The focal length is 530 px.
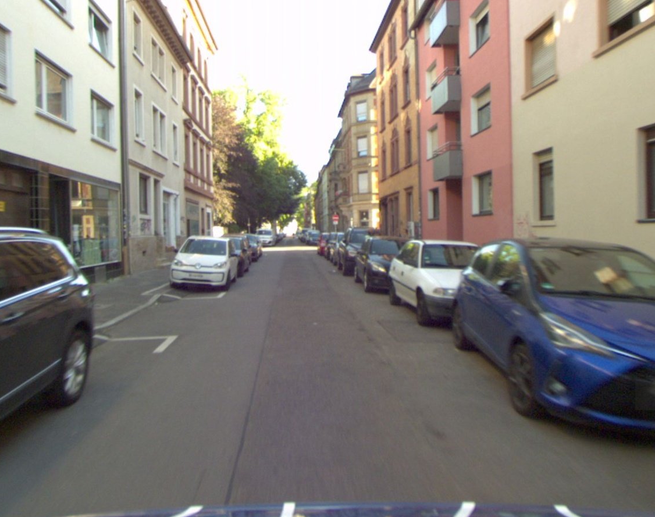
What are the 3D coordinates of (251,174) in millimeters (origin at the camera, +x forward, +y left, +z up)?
(54883, 8285, 8804)

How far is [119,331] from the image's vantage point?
943 centimetres

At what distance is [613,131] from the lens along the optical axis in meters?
10.5

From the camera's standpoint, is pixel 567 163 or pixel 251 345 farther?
pixel 567 163

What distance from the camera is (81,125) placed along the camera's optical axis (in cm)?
1382

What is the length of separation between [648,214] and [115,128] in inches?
580

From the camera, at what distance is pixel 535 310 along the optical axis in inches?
182

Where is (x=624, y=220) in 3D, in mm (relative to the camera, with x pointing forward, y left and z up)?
(10280, -5458, 720)

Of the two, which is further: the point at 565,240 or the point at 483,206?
the point at 483,206

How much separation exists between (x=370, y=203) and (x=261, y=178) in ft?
55.2

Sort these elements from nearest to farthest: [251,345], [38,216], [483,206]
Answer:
[251,345] < [38,216] < [483,206]

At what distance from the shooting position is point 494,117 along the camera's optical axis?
53.5 feet

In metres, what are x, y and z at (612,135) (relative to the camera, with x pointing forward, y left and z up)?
(10.51, -5.41, 2.38)

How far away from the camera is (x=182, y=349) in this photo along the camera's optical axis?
7780mm

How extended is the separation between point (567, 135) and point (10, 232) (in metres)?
12.3

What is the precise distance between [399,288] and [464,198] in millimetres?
10151

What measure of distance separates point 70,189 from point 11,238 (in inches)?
102

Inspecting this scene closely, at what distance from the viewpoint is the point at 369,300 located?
13.0m

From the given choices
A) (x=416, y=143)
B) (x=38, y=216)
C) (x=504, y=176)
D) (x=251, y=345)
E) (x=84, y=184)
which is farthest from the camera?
(x=416, y=143)

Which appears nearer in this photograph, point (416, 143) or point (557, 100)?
point (557, 100)

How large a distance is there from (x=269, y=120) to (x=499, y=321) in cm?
6532

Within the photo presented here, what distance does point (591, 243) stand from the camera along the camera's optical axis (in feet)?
37.4

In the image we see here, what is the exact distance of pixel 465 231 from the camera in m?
19.4
